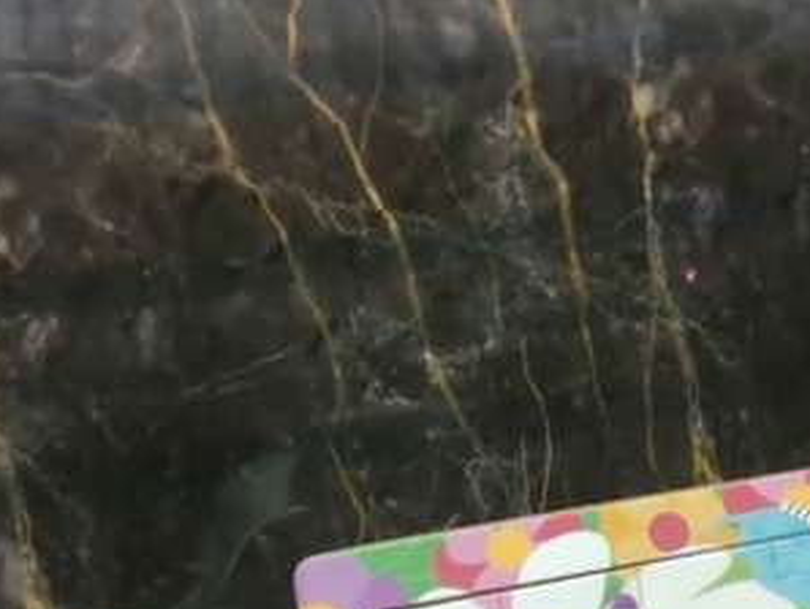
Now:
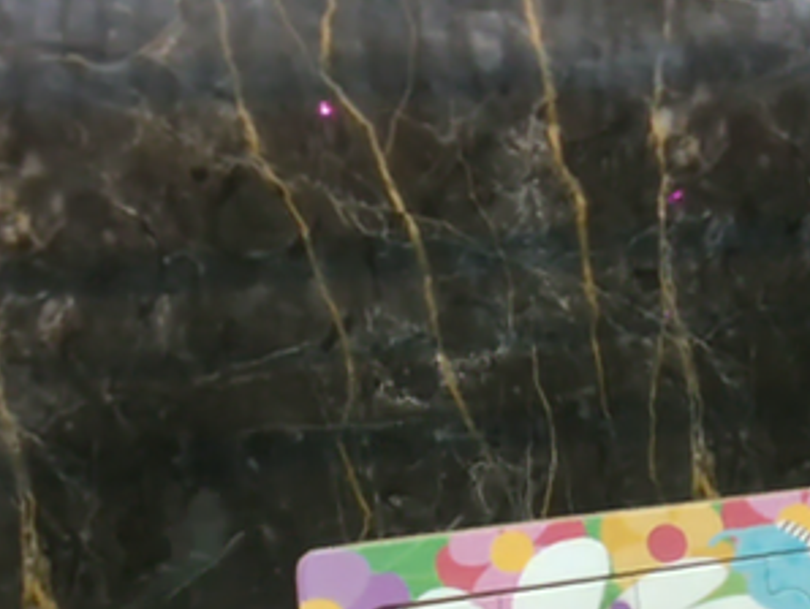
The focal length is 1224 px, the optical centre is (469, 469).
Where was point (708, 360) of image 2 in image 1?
[703, 341]
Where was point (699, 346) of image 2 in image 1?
[694, 328]
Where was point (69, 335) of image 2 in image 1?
[54, 355]
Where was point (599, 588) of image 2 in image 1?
[601, 581]
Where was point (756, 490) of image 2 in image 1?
[759, 473]
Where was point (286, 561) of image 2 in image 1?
[283, 568]
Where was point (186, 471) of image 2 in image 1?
[177, 484]
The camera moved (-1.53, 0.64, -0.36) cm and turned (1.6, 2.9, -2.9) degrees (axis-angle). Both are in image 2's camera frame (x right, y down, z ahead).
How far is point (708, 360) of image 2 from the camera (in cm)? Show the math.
In image 1: (703, 341)
Lens distortion: small
Corrected for the turn = (703, 341) rotated by (-1.6, -2.9, 2.9) degrees = (644, 387)
Shift in x = 644 - 708 = -64 px
Pixels from centre = 644 - 469 = 175 px
Depth = (focal length · move right - pixels from centre · move ahead) / shift = (1224 · (-1.53) - 175 · (-0.36)) / (-64) = (-1872.72 - (-63)) / (-64) = -1809.72 / (-64) = 28.3 cm
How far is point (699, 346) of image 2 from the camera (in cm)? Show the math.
In image 1: (694, 328)
Lens distortion: small
Corrected for the turn = (694, 328) rotated by (-1.6, -2.9, 2.9) degrees = (636, 373)
Shift in x = 636 - 699 = -63 px
Pixels from centre = 636 - 469 = 167 px
Depth = (focal length · move right - pixels from centre · move ahead) / shift = (1224 · (-1.53) - 167 · (-0.36)) / (-63) = (-1872.72 - (-60.12)) / (-63) = -1812.6 / (-63) = 28.8 cm
